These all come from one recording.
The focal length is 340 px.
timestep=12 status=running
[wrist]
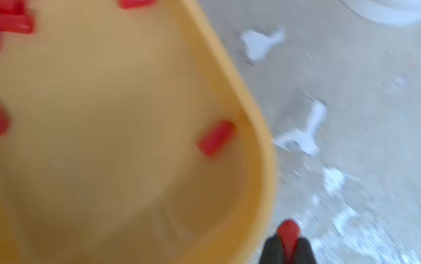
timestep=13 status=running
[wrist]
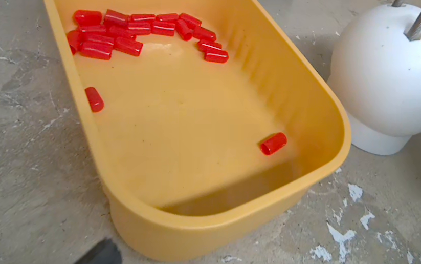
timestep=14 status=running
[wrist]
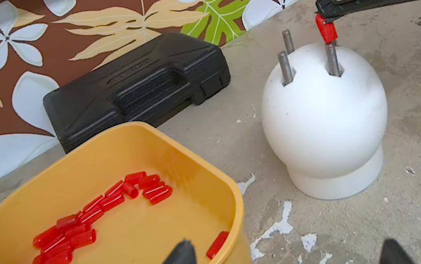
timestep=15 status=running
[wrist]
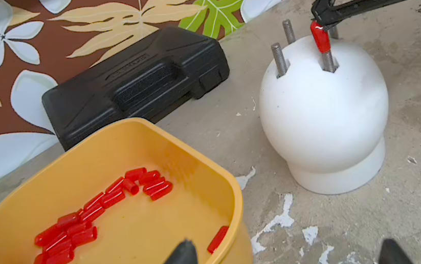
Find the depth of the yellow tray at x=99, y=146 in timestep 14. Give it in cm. 42.8
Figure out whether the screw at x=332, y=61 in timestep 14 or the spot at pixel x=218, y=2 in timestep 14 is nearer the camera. screw at x=332, y=61 in timestep 14
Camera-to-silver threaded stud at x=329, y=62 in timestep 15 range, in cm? 25.6
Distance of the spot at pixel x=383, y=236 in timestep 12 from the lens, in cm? 20.8
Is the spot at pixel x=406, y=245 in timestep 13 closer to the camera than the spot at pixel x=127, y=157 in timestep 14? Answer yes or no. Yes.
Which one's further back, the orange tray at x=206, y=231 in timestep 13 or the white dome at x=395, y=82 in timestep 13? white dome
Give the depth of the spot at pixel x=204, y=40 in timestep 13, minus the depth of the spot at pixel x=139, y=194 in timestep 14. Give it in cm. -7.9
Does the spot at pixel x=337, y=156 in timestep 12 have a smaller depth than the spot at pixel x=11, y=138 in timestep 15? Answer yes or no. Yes.
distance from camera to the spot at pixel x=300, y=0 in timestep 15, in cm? 67.3
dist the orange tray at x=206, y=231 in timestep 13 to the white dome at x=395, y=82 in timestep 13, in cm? 18.1
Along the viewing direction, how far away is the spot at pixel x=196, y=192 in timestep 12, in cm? 22.6
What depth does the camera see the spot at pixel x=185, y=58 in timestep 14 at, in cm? 51.6
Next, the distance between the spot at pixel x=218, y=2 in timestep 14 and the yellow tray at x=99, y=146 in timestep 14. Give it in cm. 39.2
